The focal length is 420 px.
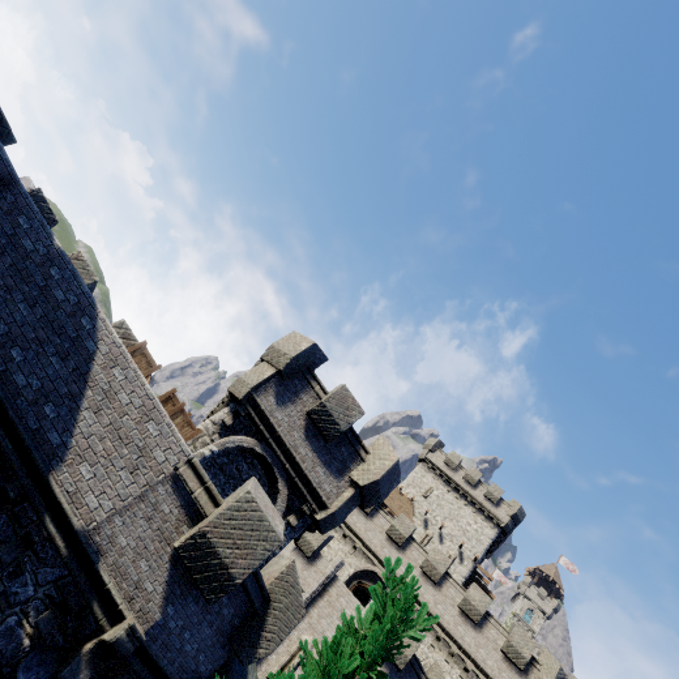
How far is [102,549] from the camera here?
8.38m

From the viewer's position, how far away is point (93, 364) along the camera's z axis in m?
9.28

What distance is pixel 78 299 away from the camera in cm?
958

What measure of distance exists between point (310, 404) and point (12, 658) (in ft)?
33.0

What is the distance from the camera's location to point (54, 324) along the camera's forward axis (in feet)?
30.2

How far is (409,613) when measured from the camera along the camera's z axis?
6.17m

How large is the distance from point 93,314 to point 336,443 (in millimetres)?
9467

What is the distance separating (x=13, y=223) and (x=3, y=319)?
2.51 meters

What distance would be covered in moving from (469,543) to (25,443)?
146 ft

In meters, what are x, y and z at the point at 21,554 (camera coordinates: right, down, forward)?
(-6.23, 4.17, 8.06)

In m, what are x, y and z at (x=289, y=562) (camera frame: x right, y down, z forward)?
(-1.40, 5.89, 11.55)

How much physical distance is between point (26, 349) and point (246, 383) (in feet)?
24.1

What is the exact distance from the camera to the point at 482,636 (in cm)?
2802

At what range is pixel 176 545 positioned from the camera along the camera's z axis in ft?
28.3

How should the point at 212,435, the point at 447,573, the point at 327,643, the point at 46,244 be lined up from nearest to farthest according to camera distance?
the point at 327,643 → the point at 46,244 → the point at 212,435 → the point at 447,573

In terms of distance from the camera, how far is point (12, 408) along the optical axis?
8.38 metres

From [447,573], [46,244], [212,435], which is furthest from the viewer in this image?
[447,573]

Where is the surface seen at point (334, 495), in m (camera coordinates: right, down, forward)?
(-0.24, 5.40, 15.08)

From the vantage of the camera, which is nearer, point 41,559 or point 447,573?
point 41,559

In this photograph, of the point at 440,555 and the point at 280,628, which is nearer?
the point at 280,628

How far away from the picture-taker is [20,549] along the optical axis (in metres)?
8.07

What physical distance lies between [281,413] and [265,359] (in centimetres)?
214
